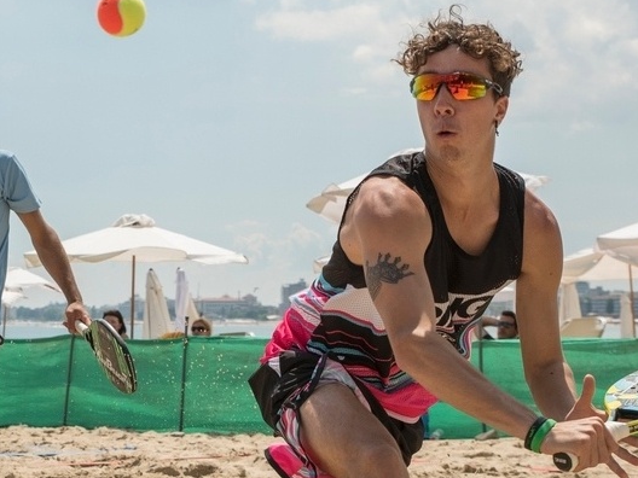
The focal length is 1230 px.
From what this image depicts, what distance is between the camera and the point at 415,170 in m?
3.23

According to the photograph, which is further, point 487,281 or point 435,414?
point 435,414

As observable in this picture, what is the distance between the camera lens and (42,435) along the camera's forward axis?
1067cm

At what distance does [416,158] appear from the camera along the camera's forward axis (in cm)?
330

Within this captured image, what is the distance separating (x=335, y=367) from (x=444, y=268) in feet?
1.29

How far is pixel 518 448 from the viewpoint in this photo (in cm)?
934

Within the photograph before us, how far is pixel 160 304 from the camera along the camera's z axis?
1895cm

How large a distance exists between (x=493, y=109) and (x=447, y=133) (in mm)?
171

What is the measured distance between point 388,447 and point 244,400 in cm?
848

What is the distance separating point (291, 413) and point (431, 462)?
17.0 feet

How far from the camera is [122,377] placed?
5.06 meters

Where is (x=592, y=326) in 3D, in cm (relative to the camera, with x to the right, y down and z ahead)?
(422, 137, 1943)

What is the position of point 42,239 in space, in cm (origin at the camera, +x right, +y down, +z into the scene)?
(-118, 0, 522)

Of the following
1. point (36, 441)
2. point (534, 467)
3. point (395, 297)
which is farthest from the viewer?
point (36, 441)

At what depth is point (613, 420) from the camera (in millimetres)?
3073

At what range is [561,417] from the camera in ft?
10.9

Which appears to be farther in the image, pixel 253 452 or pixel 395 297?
pixel 253 452

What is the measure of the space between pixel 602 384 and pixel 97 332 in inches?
272

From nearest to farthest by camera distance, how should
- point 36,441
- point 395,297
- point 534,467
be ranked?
point 395,297 → point 534,467 → point 36,441

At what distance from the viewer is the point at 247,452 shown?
29.5ft

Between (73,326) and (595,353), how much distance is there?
7.06m

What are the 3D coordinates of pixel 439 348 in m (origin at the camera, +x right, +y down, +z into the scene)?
(0.28, 0.26, 2.92)
